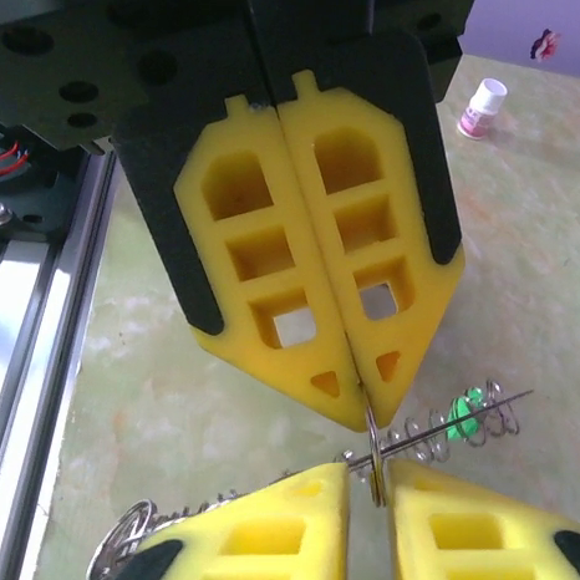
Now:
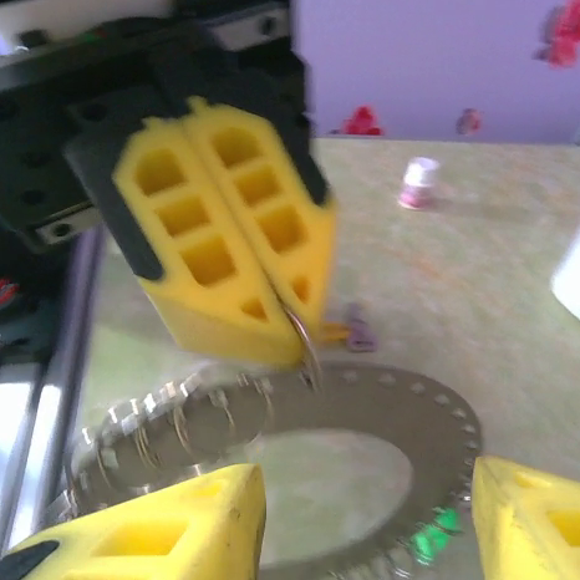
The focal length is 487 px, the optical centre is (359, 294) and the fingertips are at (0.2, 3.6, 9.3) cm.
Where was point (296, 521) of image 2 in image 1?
[304, 455]
